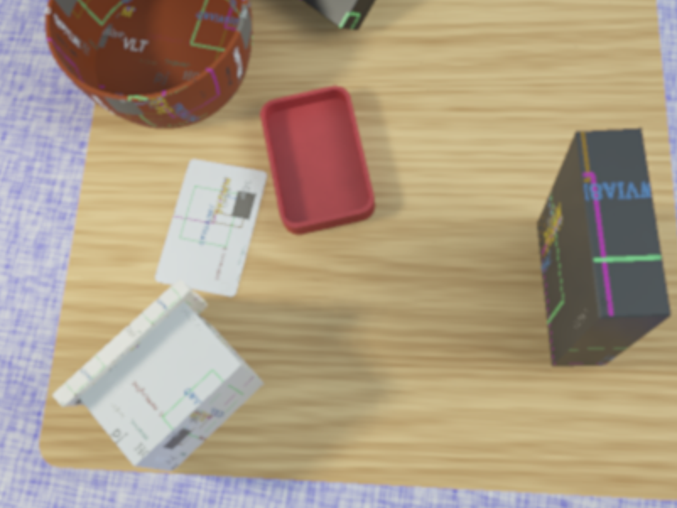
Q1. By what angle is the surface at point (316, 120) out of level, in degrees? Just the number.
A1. 0

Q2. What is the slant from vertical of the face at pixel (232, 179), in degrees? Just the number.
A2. 90

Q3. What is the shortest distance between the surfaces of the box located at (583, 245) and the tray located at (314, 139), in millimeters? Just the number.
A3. 101

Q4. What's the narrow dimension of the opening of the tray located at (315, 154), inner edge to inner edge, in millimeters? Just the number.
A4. 55

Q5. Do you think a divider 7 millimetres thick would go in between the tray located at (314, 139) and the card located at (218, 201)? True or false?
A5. False

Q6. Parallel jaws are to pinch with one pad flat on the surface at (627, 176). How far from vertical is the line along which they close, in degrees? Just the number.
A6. 0

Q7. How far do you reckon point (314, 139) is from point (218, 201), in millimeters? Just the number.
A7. 76

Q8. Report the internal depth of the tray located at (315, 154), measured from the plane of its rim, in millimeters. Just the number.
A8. 13

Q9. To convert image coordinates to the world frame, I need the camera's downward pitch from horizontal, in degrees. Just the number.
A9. 73

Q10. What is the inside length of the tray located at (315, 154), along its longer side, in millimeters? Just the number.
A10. 86

